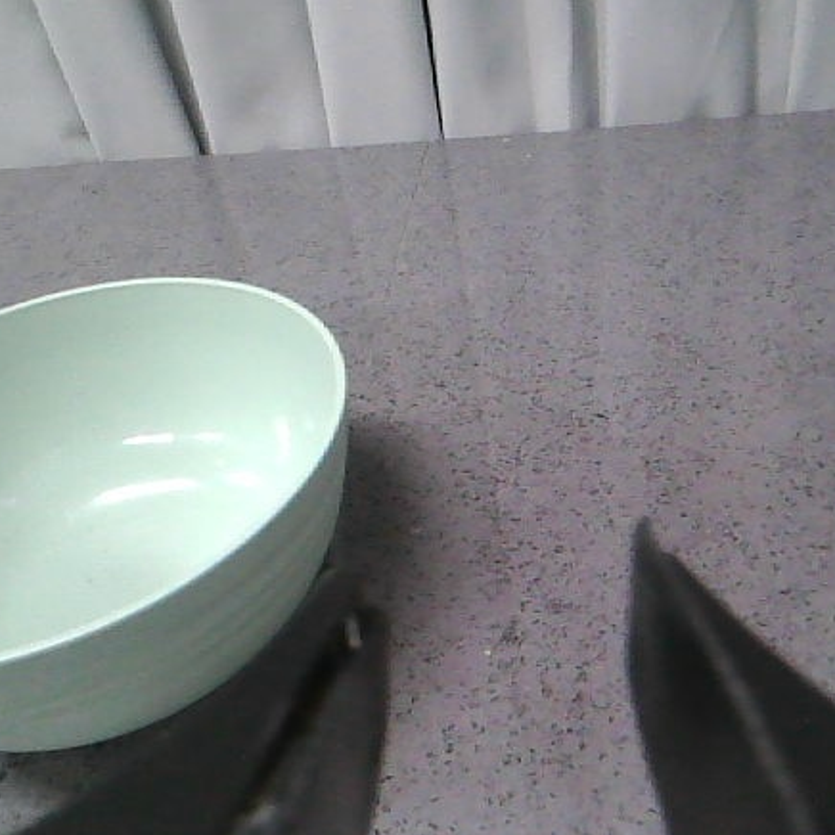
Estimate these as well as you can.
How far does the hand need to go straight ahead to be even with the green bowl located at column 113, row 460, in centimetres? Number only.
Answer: 27.4
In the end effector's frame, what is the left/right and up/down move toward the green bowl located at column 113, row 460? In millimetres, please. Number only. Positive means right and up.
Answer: -166, -110
